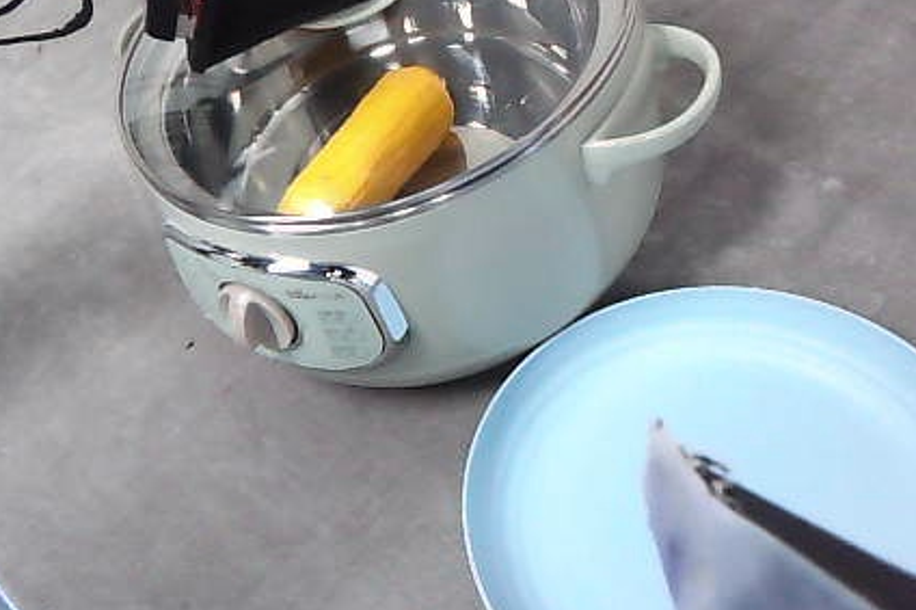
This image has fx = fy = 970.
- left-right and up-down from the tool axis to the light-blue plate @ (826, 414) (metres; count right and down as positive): (0.206, 0.121)
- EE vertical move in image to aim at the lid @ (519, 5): up
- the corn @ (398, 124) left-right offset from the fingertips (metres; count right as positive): 0.040
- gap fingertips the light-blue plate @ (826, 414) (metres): 0.334
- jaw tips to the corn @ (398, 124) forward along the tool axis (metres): 0.345
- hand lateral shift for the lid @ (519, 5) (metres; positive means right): 0.100
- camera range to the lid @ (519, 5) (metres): 0.476
